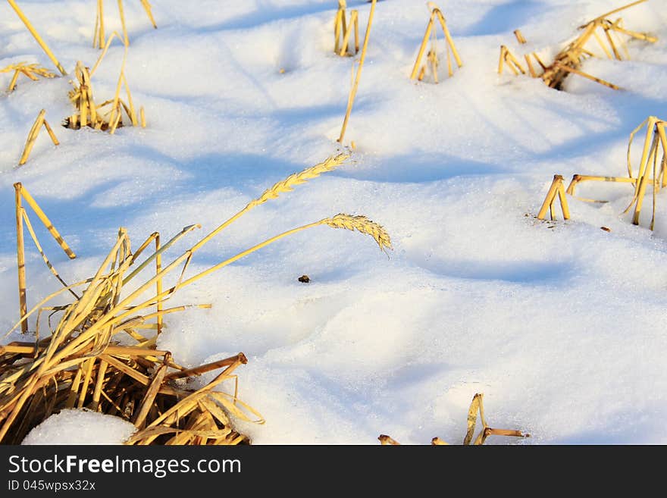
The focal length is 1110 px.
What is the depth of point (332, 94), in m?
1.42
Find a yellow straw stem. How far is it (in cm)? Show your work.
Position in the image: (21, 258)
Endpoints: (17, 183), (24, 333)
Size in the image = √((24 − 17)² + (333 − 183)²) = 150 px
True size ≈ 13.4 cm
Distance from the camera = focal length × true size ÷ size in the image = 1110 × 13.4 ÷ 150 = 99.2 cm
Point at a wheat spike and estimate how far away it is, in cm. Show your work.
Position in the image: (280, 189)
Endpoints: (192, 247), (345, 153)
Size in the image = √((345 − 192)² + (247 − 153)²) = 180 px
True size ≈ 14.4 cm
Distance from the camera = focal length × true size ÷ size in the image = 1110 × 14.4 ÷ 180 = 88.8 cm
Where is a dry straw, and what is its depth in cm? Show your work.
Position in the image: (21, 248)
Endpoints: (20, 183), (27, 330)
Size in the image = √((27 − 20)² + (330 − 183)²) = 147 px
True size ≈ 13.2 cm
Distance from the camera = focal length × true size ÷ size in the image = 1110 × 13.2 ÷ 147 = 99.7 cm
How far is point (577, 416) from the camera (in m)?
0.94
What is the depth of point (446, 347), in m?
1.01
